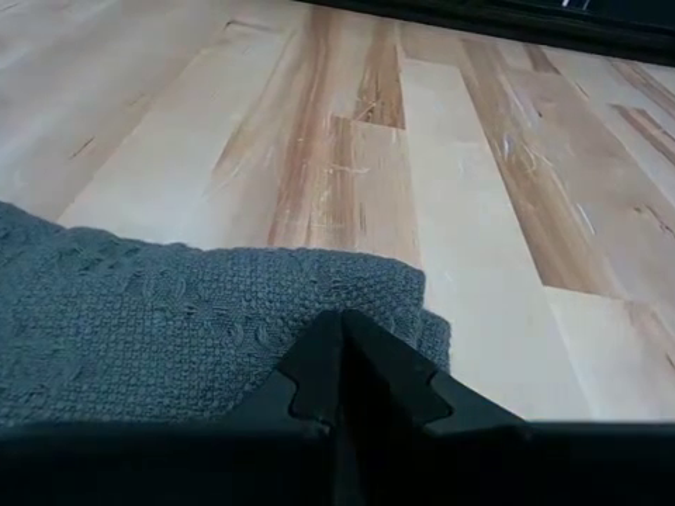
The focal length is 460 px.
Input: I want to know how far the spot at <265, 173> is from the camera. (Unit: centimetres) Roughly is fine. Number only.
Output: 19
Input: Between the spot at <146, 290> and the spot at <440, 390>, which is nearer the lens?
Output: spot at <440, 390>
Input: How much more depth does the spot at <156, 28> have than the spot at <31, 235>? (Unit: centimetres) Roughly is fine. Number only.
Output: 16
